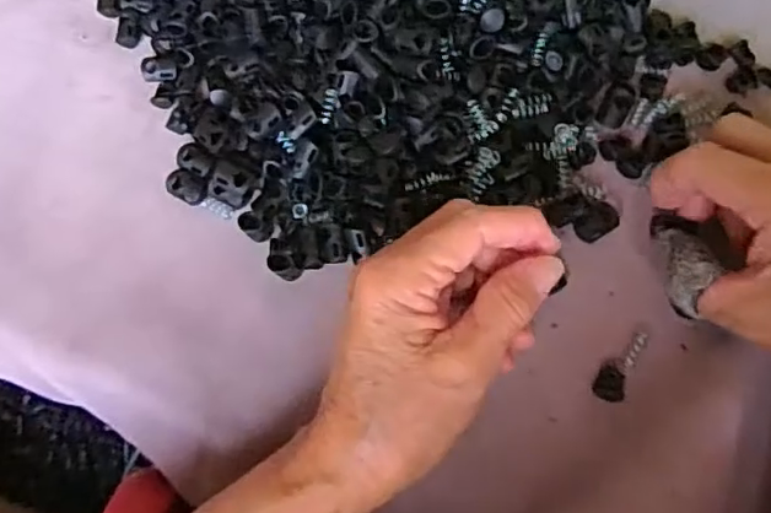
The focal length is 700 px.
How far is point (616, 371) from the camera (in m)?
0.31
